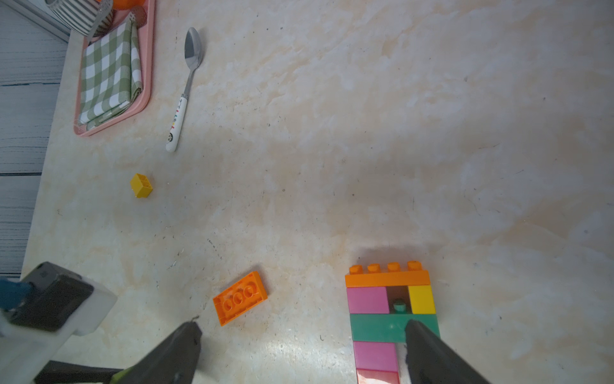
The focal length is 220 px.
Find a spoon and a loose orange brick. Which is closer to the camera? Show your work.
Spoon: pixel (186, 90), depth ≈ 33.4 cm
Loose orange brick: pixel (239, 298), depth ≈ 24.6 cm
Compare the depths: 24.6 < 33.4
Answer: loose orange brick
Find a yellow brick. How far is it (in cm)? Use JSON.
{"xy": [142, 185], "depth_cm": 32.7}
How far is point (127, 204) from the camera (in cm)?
35.9
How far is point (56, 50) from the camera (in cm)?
54.7
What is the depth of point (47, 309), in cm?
13.8
